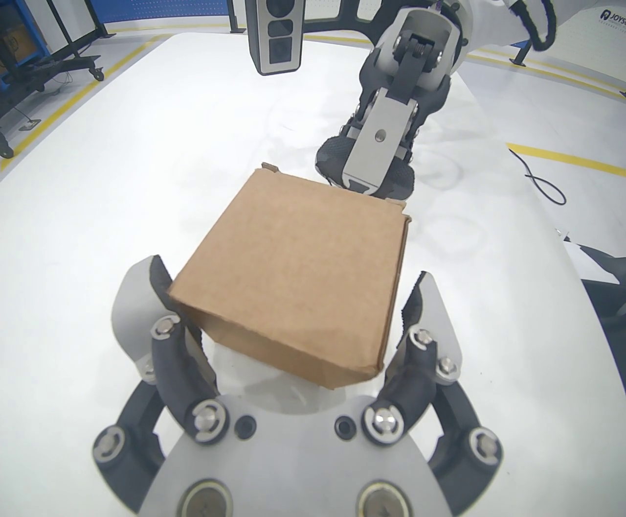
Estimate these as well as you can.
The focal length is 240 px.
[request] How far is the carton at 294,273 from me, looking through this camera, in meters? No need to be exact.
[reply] Approx. 0.09 m.
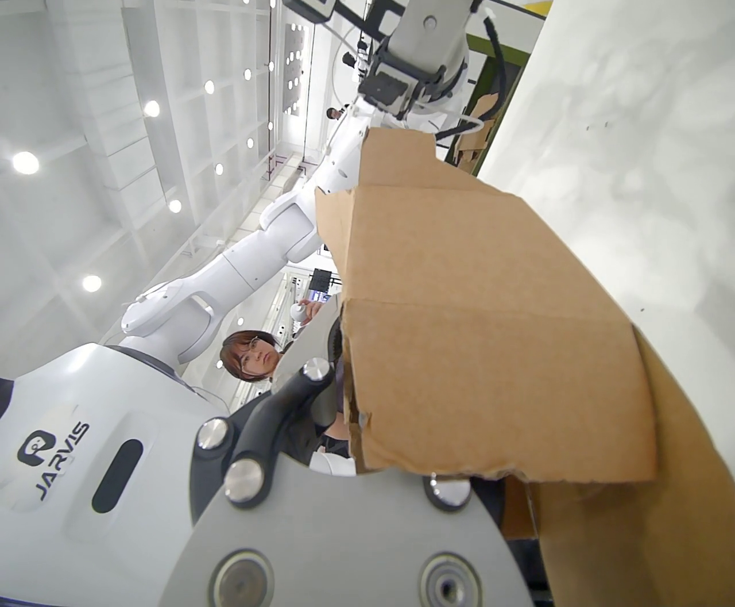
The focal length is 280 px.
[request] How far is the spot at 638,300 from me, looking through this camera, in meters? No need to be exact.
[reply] Approx. 0.18 m.
